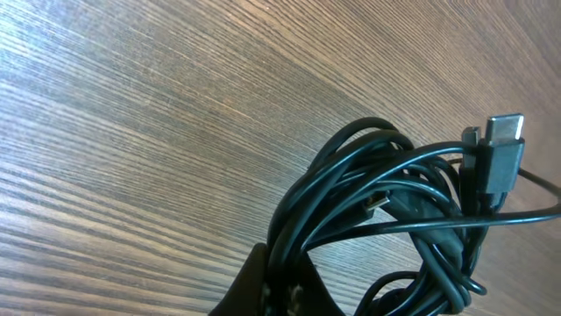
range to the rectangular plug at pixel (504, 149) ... 9.6 cm.
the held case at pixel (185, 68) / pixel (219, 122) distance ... Not in the image.
